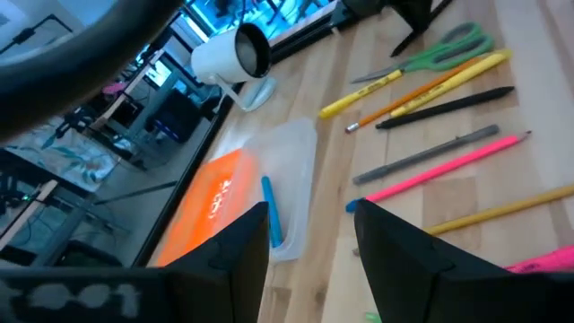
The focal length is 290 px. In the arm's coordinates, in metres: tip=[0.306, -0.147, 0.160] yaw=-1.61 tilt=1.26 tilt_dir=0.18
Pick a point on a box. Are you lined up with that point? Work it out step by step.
Box: pixel (287, 170)
Where the gripper would land, going straight down: below the image
Offset right in the image ≈ -0.130 m
Offset up in the image ≈ 0.253 m
Image right, in the arm's axes = (cos(yaw), sin(yaw)) = (cos(-1.61), sin(-1.61)) = (-0.039, -0.999)
Image up, in the arm's axes = (-sin(yaw), cos(yaw)) = (0.999, -0.039)
Move = offset right * image right + offset up * image up = -0.130 * (-0.039, -0.999) + 0.253 * (0.999, -0.039) = (0.258, 0.120) m
Goal = tip + move = (0.306, -0.147) + (0.258, 0.120) = (0.564, -0.027) m
Distance to move = sqrt(0.258^2 + 0.120^2) = 0.285 m
Lined up (within 0.02 m)? 0.285 >= 0.02, so no
